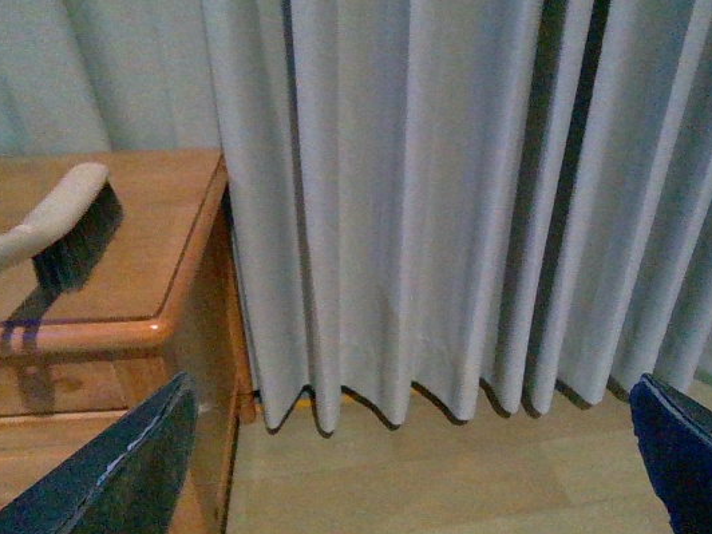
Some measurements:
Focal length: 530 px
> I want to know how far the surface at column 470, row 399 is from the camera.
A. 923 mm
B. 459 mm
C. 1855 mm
A. 923 mm
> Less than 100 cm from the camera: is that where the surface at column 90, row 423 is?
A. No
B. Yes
B. Yes
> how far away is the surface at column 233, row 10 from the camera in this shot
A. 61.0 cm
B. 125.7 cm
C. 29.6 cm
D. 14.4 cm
A. 61.0 cm
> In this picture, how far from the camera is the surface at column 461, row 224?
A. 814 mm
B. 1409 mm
A. 814 mm
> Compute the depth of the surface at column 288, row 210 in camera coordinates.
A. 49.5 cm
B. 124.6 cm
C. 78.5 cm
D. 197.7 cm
C. 78.5 cm
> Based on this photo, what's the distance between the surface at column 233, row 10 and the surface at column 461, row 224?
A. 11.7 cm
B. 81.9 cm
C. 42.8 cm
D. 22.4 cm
C. 42.8 cm
